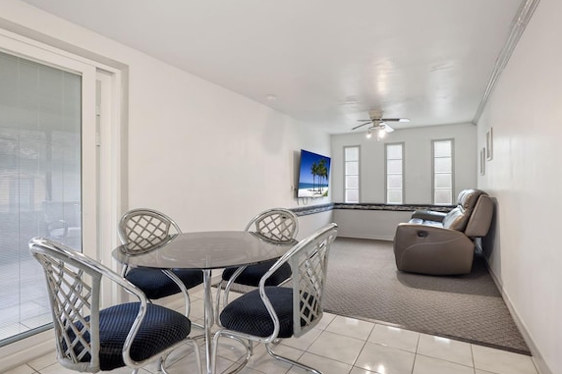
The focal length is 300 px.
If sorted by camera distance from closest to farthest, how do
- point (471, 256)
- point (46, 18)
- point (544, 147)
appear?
point (544, 147), point (46, 18), point (471, 256)

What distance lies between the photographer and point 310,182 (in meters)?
5.90

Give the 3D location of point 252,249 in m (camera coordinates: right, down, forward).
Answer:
(-0.18, 0.39, 1.86)

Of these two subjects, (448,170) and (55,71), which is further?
(448,170)

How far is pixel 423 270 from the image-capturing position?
379 centimetres

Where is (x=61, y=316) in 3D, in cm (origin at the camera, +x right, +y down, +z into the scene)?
(-95, 56, 133)

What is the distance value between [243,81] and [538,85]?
2.75 m

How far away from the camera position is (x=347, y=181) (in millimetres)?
7084

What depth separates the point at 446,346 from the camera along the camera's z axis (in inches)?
85.5

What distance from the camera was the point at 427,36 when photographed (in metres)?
2.43

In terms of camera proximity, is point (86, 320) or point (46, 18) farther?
point (46, 18)

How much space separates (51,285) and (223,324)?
0.80 metres

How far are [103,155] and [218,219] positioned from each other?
4.74 feet

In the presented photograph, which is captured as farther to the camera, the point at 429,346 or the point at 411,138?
the point at 411,138

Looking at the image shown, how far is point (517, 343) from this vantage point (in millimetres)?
2165

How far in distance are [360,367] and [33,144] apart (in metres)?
2.71

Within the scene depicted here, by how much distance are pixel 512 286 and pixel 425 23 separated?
7.73 feet

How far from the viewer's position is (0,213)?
203 cm

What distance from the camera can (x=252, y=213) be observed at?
4304mm

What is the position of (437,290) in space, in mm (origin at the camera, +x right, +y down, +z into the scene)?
(1756, 1154, 3325)

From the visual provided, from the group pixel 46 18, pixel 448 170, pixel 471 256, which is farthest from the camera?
pixel 448 170

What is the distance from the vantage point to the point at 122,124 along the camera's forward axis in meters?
2.67

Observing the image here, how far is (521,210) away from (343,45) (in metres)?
1.95
